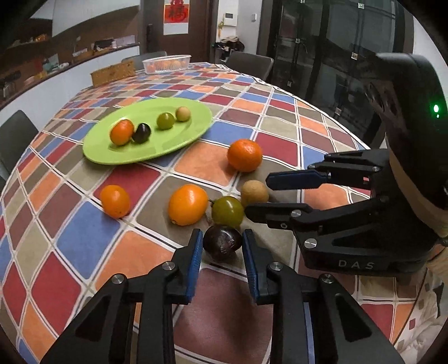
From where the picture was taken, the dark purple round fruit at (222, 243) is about 12 cm away.
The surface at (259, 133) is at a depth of 27 cm.
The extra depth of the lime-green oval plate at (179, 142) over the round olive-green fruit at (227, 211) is 7 cm.
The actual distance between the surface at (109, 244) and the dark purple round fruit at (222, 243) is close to 10 cm.
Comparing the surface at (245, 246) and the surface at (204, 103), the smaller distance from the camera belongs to the surface at (245, 246).
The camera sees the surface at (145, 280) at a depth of 7 cm.
